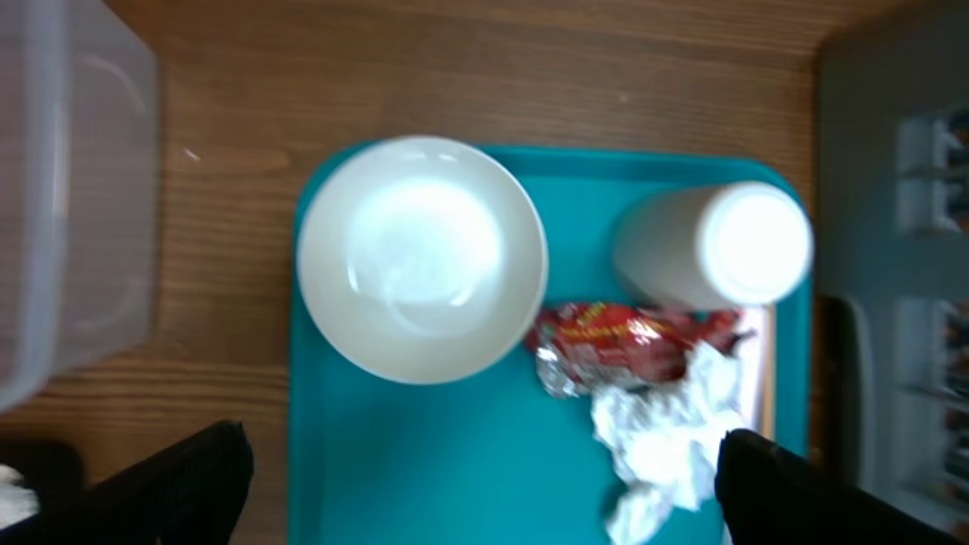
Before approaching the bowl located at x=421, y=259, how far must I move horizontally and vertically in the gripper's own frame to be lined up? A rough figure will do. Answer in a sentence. To line the gripper up with the bowl located at x=421, y=259 in its own frame, it should move 0.04m left and 0.04m down.
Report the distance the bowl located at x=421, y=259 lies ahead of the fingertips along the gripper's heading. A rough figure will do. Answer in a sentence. The along-axis distance from the fingertips to the bowl located at x=421, y=259 works out to 0.18m.
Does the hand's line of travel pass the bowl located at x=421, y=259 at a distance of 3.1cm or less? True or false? false
